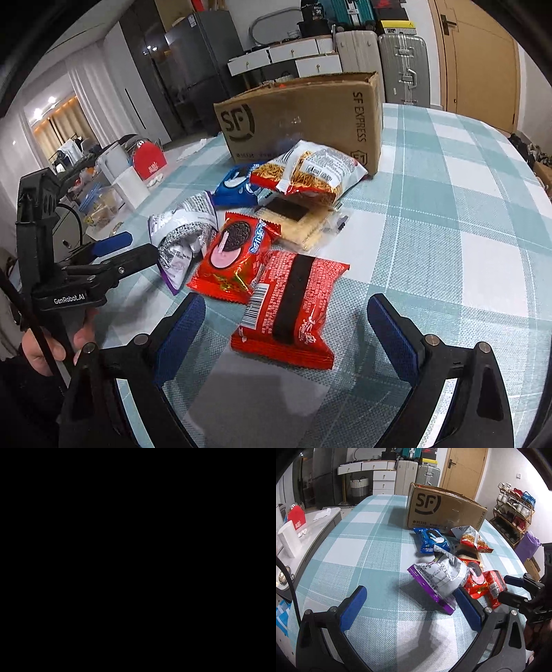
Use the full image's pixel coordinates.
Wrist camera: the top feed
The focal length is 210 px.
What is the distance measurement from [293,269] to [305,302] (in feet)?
0.081

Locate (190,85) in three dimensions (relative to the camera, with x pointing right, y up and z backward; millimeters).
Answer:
(-1185, 1902, -1920)

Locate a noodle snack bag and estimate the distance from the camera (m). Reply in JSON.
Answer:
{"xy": [310, 169], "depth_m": 0.173}

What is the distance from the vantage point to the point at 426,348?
61mm

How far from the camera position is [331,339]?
0.133 metres

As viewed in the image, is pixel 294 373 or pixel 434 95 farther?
pixel 434 95

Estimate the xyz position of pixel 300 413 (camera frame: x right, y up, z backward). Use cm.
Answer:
(0.9, -11.4, -10.2)

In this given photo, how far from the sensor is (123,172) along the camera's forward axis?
0.550 meters

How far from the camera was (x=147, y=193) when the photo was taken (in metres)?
0.612

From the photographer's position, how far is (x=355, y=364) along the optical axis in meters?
0.116

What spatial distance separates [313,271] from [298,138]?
17.4 centimetres

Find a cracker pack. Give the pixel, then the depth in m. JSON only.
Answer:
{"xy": [296, 216], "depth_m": 0.196}

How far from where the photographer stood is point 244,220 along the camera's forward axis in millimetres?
188

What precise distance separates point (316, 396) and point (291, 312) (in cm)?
6.1

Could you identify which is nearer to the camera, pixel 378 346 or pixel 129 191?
pixel 378 346

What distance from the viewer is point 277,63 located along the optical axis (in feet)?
5.101

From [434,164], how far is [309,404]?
1.022 feet

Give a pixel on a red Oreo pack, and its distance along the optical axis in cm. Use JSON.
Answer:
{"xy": [234, 255], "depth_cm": 16.6}

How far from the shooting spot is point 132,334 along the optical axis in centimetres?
17.0

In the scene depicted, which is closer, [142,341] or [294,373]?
[142,341]
